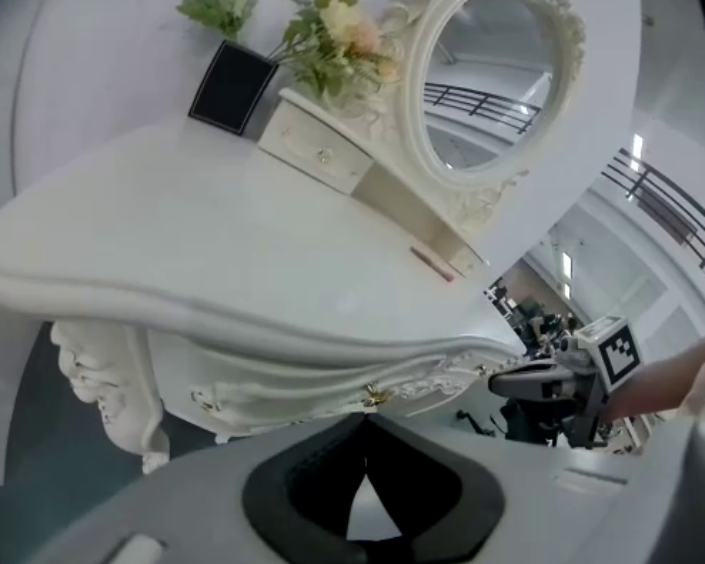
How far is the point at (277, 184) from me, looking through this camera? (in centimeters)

roughly 23.4 centimeters

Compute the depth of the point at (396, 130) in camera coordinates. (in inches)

roughly 16.5 inches

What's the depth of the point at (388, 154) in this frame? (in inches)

roughly 17.9 inches

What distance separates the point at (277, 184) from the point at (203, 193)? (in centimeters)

roughly 10.2 centimeters

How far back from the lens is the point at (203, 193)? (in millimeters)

roughly 145 millimeters

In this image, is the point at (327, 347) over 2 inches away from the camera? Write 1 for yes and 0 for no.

1

